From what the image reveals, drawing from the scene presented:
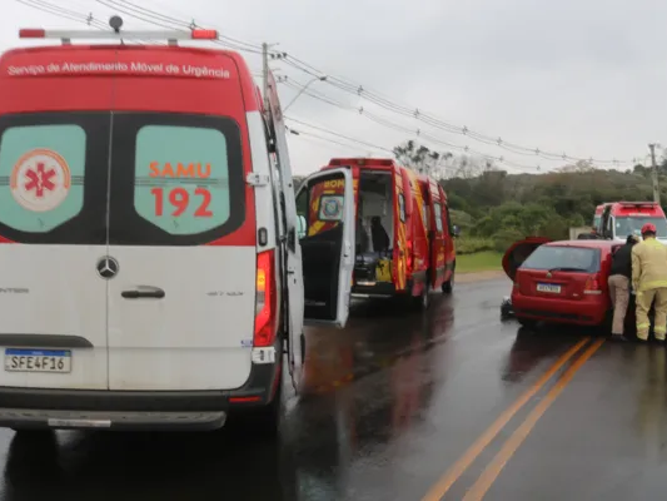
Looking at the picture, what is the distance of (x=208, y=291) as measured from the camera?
4491 mm

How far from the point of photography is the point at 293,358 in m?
5.82

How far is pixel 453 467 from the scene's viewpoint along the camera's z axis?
5.03 meters

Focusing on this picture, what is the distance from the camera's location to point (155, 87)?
4.58 meters

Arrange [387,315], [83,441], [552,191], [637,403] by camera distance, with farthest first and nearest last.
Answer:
[552,191] → [387,315] → [637,403] → [83,441]

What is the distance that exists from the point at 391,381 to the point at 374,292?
5218 millimetres

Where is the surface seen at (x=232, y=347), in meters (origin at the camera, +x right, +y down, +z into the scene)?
(-0.64, 0.62, 4.55)

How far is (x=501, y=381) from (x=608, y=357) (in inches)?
88.7

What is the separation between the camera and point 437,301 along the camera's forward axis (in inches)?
679

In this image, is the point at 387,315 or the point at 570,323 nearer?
the point at 570,323

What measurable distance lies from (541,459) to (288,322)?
83.5 inches

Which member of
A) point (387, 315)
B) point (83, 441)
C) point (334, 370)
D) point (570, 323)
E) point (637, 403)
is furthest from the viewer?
point (387, 315)

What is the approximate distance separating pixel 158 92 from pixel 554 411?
4.55m

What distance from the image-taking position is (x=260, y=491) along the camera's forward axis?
4.57m

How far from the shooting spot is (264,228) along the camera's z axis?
4558 mm

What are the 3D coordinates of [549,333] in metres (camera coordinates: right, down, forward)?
(3.47, 1.33, 11.46)

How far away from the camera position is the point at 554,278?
435 inches

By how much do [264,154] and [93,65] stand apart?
4.04 ft

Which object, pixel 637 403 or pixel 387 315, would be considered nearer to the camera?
pixel 637 403

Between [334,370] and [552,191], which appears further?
[552,191]

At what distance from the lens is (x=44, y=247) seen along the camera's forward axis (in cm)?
443

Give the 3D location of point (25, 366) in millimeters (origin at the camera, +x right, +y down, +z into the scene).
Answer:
(-1942, 730, 4510)

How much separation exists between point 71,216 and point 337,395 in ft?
12.0
